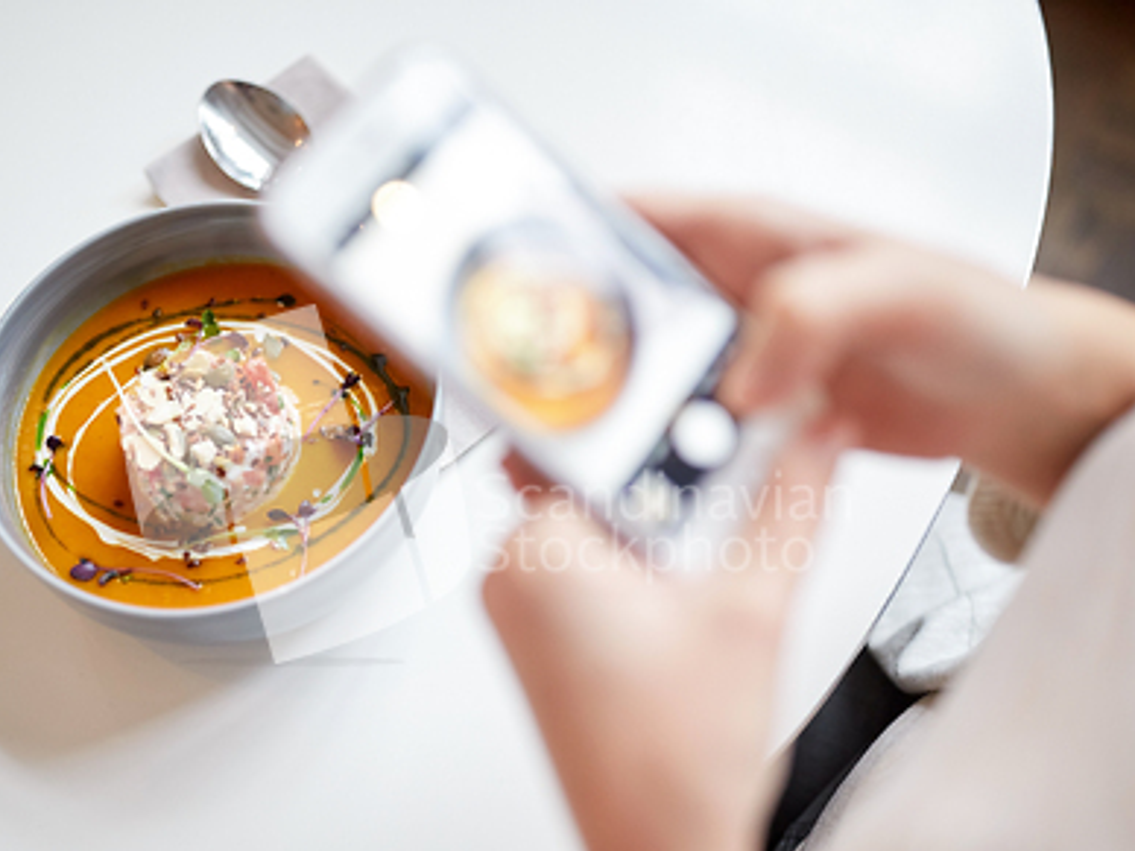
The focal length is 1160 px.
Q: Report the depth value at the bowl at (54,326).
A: approximately 17.2 inches
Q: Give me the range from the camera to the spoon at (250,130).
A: approximately 19.3 inches
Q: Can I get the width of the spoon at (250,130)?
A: approximately 1.7 inches
